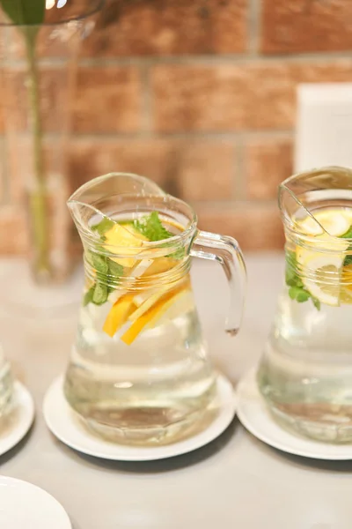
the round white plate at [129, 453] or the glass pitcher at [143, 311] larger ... glass pitcher
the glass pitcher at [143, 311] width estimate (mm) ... 132
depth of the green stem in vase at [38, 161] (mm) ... 1281
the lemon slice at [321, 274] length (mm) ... 50
